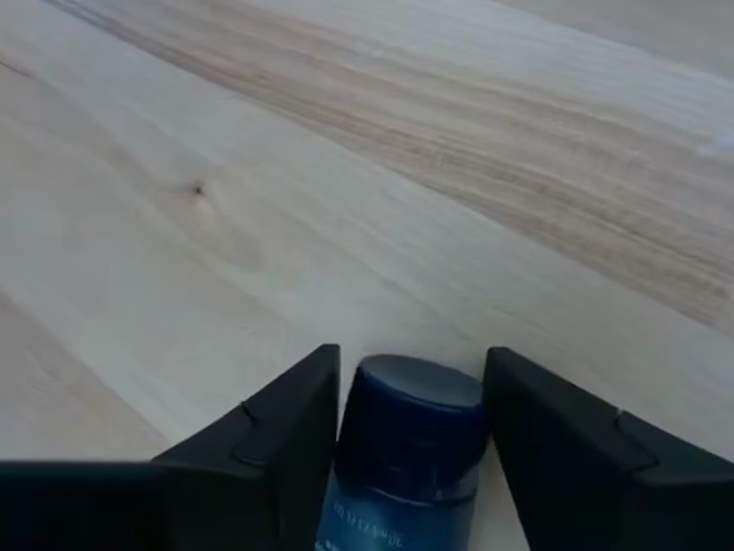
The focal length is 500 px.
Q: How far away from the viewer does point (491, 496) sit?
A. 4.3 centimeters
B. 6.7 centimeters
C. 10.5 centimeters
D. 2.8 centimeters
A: C
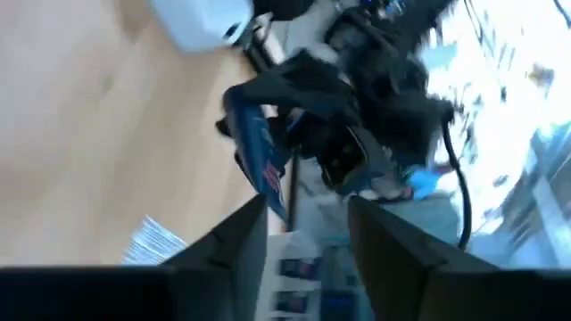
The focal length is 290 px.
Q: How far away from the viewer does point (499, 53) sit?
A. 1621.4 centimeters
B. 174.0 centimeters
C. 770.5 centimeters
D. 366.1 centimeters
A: D
